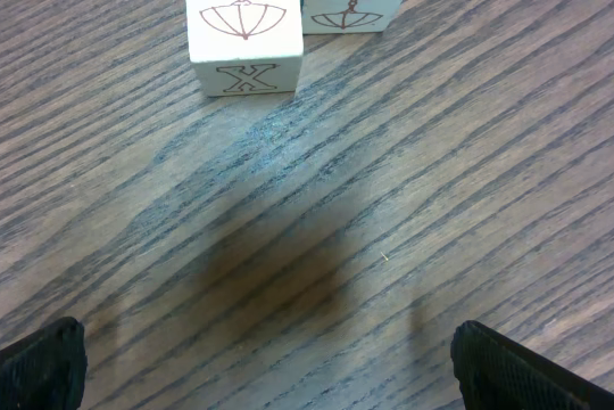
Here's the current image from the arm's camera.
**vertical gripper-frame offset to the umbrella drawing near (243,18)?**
Up 75 millimetres

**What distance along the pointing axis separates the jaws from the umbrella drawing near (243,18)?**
33 millimetres

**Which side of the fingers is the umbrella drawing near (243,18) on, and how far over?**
Left 9 millimetres

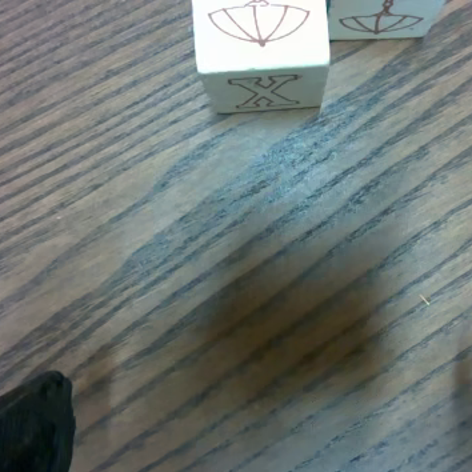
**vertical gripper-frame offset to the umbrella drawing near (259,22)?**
Up 75 millimetres

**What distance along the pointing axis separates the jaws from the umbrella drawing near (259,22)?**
33 millimetres

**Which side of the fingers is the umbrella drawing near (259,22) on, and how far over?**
Left 9 millimetres

